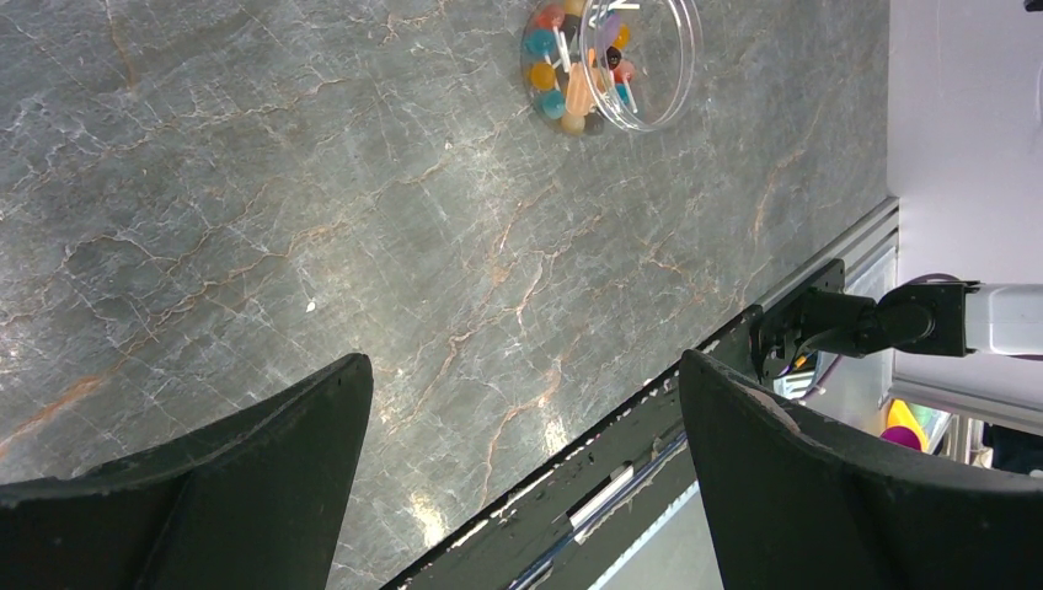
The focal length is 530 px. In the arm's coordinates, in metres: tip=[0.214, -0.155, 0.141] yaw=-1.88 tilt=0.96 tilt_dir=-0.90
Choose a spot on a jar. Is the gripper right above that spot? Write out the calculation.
Jar: at (610, 49)
Spot straight below the gripper: (350, 306)
Error right in the picture ≈ 0.153 m
Error up in the picture ≈ 0.140 m
Picture right, in the arm's axes = (cos(yaw), sin(yaw)) = (cos(-1.88), sin(-1.88)) = (-0.304, -0.953)
Picture up, in the arm's axes = (-sin(yaw), cos(yaw)) = (0.953, -0.304)
Move = error right * picture right + error up * picture up = 0.153 * (-0.304, -0.953) + 0.140 * (0.953, -0.304) = (0.087, -0.188) m
Goal = tip + move = (0.214, -0.155) + (0.087, -0.188) = (0.301, -0.343) m
Distance to move = sqrt(0.087^2 + (-0.188)^2) = 0.207 m
Lined up (within 0.02 m)? 0.207 >= 0.02, so no
